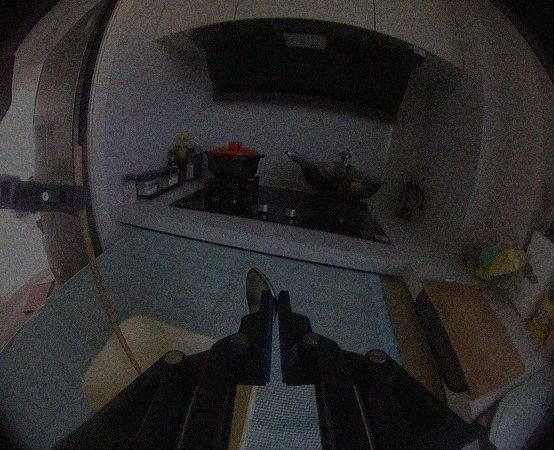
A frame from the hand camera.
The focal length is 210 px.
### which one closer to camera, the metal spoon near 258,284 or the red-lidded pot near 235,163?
metal spoon

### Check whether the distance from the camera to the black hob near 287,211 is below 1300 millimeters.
yes

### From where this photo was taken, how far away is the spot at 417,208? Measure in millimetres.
810

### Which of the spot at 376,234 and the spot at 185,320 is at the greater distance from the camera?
spot at 376,234

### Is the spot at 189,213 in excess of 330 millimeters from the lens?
yes

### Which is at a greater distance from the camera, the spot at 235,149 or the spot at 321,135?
spot at 321,135

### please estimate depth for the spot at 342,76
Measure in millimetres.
644

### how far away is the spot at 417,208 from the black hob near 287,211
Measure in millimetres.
634

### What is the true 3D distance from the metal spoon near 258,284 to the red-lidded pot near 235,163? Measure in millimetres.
682

